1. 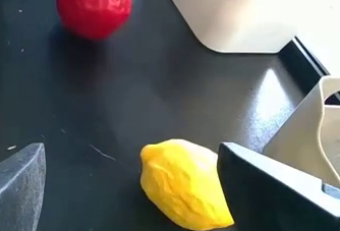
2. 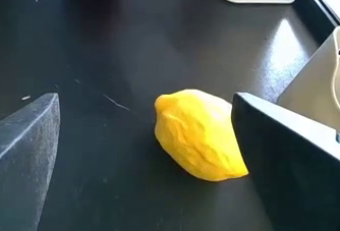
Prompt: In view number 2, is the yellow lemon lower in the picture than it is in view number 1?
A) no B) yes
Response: A

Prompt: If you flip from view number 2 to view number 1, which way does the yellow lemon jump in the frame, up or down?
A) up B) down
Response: B

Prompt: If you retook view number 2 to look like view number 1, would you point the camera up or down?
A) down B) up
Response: B

